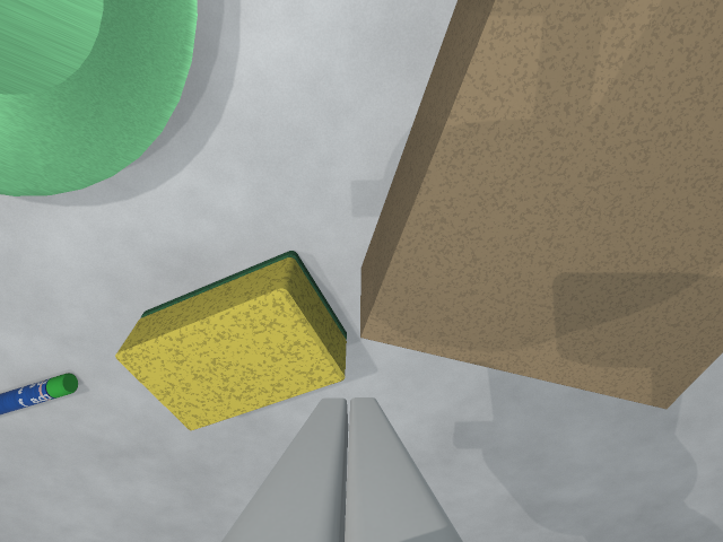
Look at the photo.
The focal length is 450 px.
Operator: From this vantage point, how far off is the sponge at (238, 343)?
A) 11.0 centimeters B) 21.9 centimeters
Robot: B
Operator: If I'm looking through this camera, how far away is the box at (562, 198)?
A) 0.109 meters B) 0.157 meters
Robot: B
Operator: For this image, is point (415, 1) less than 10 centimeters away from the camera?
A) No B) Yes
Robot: A
